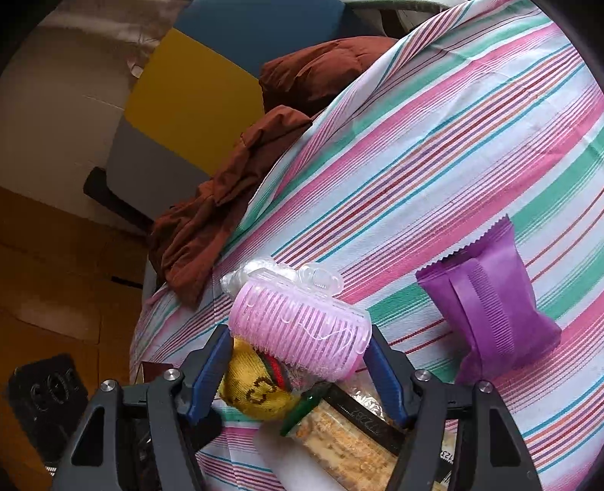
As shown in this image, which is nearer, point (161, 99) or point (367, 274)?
point (367, 274)

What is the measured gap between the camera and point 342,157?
17.9 cm

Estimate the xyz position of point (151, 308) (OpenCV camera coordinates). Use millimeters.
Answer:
(-382, 153, 490)

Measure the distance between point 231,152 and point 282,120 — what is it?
69 mm

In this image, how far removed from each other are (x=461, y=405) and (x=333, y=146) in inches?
7.78

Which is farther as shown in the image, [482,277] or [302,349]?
[302,349]

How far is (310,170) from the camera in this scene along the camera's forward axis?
7.89 inches

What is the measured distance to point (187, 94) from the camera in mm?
553

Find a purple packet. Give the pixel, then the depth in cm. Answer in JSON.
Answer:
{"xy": [488, 303], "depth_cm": 6.5}

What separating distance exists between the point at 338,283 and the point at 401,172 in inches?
3.29

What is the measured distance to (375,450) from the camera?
6.9 centimetres

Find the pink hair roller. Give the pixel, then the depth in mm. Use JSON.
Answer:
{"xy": [302, 326], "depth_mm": 93}

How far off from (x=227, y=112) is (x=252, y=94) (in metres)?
0.098

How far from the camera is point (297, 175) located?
0.211 m

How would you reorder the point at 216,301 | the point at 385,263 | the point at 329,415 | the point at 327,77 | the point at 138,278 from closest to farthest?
the point at 329,415 → the point at 385,263 → the point at 216,301 → the point at 327,77 → the point at 138,278

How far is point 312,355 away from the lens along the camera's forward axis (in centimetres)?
9.0

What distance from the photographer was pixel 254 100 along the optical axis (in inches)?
23.77

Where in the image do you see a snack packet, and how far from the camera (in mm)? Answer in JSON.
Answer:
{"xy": [347, 440], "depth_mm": 77}

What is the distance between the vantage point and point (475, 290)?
70 millimetres

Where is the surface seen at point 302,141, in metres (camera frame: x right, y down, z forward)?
(0.001, -0.099, 0.207)
